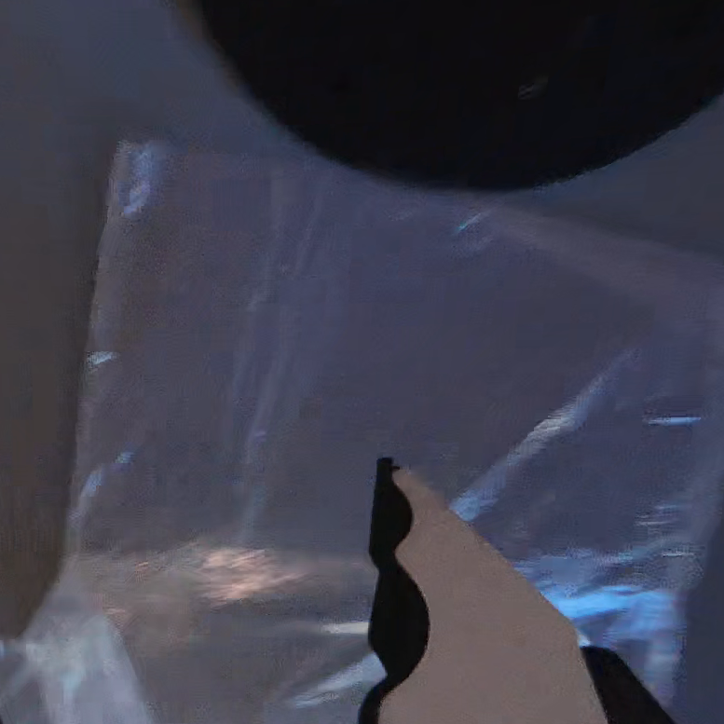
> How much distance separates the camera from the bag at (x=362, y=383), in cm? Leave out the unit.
21.6
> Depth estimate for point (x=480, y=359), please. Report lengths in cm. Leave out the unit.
21.7
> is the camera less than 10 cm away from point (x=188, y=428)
no
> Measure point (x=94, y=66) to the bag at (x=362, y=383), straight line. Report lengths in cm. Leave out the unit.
11.6
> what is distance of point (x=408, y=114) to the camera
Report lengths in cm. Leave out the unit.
22.4
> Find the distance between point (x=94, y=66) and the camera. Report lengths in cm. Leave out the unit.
22.4
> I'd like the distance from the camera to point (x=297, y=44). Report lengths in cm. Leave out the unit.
22.5
